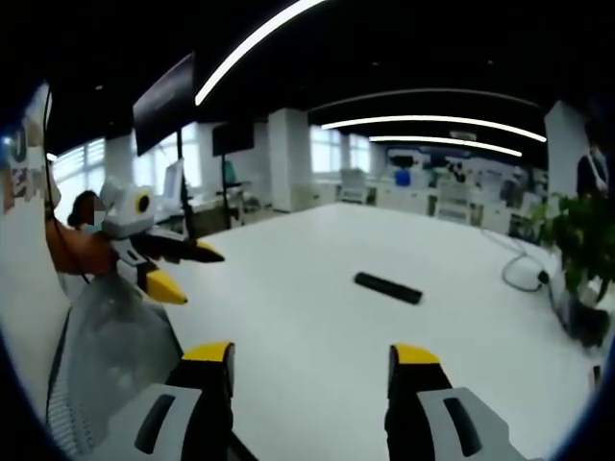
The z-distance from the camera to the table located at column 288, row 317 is 0.33 meters.
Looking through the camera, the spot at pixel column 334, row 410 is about 0.17 meters away.
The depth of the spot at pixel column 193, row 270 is 0.50 meters.
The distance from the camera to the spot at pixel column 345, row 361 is 0.24 meters.
